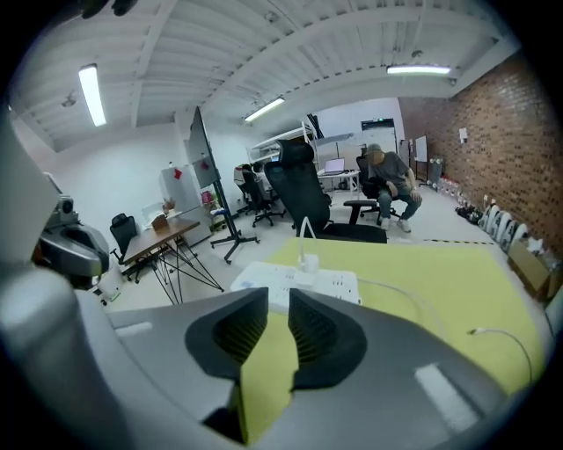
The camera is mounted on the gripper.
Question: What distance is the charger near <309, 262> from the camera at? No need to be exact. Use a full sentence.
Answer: In this image, the depth of the charger near <309, 262> is roughly 17 centimeters.

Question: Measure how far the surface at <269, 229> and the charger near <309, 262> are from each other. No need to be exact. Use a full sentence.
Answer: The vector from the surface at <269, 229> to the charger near <309, 262> has a length of 217 centimeters.

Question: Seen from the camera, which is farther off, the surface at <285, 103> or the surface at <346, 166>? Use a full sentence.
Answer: Of the surface at <285, 103> and the surface at <346, 166>, the more remote from the camera is the surface at <346, 166>.

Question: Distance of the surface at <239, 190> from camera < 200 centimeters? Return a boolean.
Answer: false

